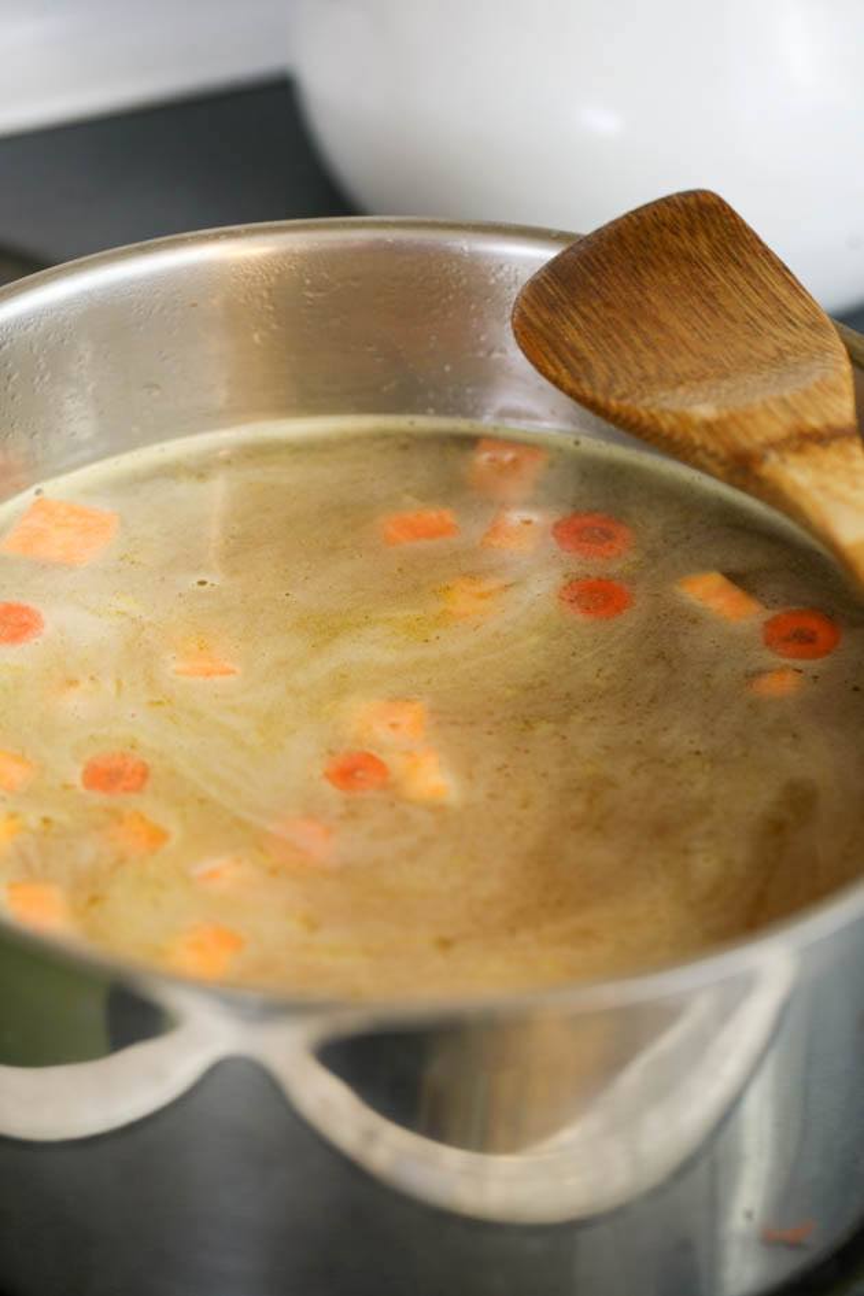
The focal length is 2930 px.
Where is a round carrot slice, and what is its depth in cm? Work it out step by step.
Location: (593, 535)
Edges: (553, 530), (632, 541)
Size in the image = sqrt((632 - 553)**2 + (541 - 530)**2) = 80 px
Physical size ~ 2.1 cm
Depth = focal length * physical size / size in the image = 2930 * 2.1 / 80 = 76.9 cm
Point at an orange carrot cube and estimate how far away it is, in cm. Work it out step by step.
Location: (719, 595)
Edges: (680, 579), (759, 612)
Size in the image = sqrt((759 - 680)**2 + (612 - 579)**2) = 86 px
Physical size ~ 2.1 cm
Depth = focal length * physical size / size in the image = 2930 * 2.1 / 86 = 71.5 cm
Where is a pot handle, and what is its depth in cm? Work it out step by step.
Location: (580, 1147)
Edges: (342, 1151), (753, 1069)
Size in the image = sqrt((753 - 342)**2 + (1151 - 1069)**2) = 419 px
Physical size ~ 7.8 cm
Depth = focal length * physical size / size in the image = 2930 * 7.8 / 419 = 54.5 cm
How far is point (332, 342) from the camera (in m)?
0.783
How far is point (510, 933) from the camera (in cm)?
61.8
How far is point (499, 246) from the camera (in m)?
0.750
